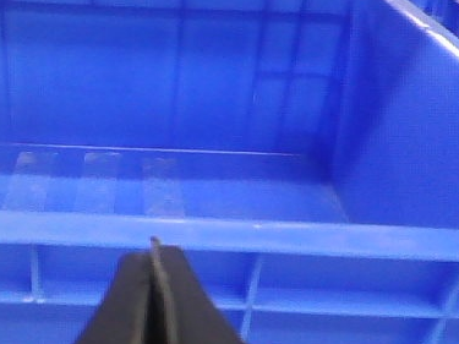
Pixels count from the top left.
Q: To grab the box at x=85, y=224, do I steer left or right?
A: Left
